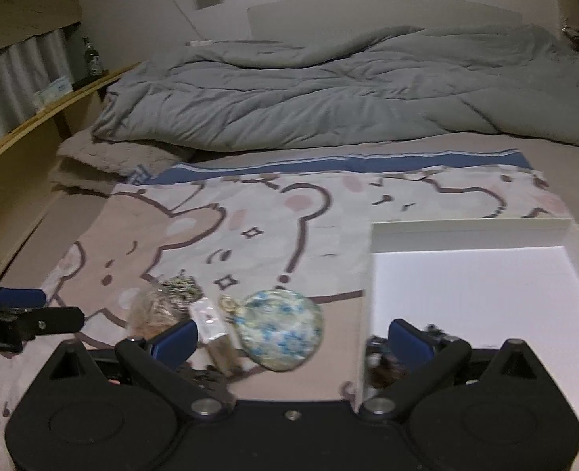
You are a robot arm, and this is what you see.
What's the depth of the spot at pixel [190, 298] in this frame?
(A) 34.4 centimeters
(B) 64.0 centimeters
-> A
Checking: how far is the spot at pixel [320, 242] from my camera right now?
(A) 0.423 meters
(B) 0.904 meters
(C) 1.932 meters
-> A
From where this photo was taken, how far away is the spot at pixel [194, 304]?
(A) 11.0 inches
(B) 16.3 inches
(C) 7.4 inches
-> A
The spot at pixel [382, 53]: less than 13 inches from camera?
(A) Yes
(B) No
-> B
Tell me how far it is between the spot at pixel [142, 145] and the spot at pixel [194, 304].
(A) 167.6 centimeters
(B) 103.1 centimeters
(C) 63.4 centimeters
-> C
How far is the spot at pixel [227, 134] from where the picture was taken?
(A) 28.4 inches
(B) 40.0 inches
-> A
